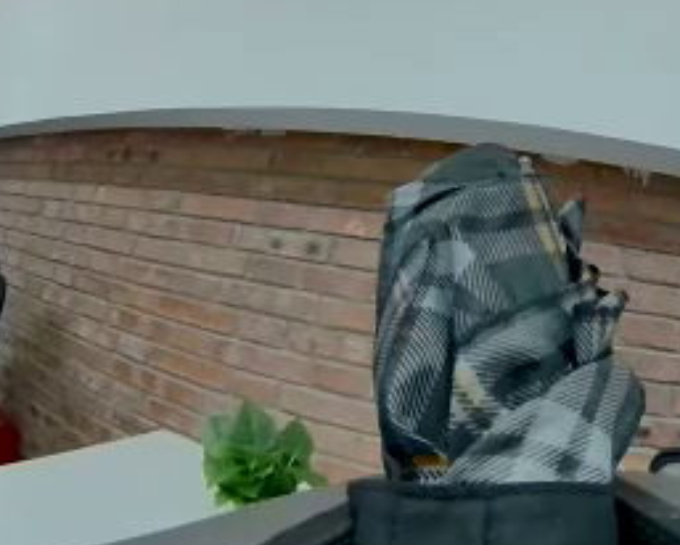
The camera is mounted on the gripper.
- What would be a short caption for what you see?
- Plaid umbrella before a brick wall
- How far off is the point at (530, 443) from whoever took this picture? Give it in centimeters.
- 7.3cm.
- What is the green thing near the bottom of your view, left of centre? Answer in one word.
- Plant
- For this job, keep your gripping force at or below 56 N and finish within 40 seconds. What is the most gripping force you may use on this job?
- 56 N
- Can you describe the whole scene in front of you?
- A folded plaid umbrella in black, grey and white stands upright near me, just above a dark piece at the bottom of my view. Behind it is a reddish-brown brick wall with a pale, plain surface above it. A leafy green plant sits beside a white surface at the lower left, and a bit of something red shows at the left edge.
